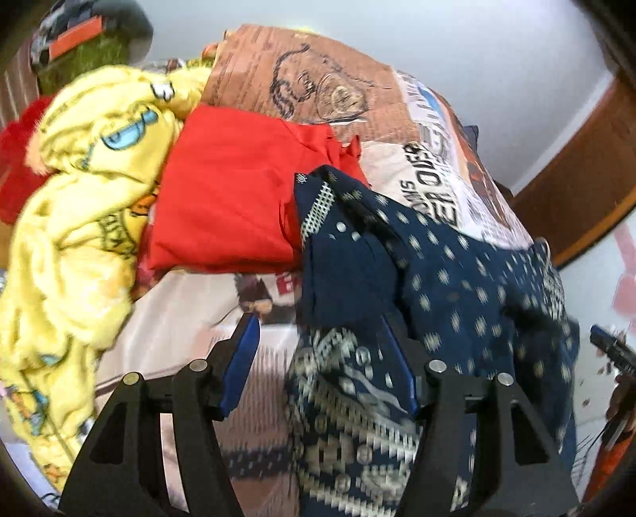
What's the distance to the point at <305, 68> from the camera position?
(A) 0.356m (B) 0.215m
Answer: (A) 0.356m
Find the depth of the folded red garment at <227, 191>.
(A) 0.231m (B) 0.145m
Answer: (A) 0.231m
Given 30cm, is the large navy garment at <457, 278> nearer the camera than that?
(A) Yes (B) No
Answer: (A) Yes
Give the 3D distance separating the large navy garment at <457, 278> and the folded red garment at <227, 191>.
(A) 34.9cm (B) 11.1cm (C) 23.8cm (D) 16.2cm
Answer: (C) 23.8cm
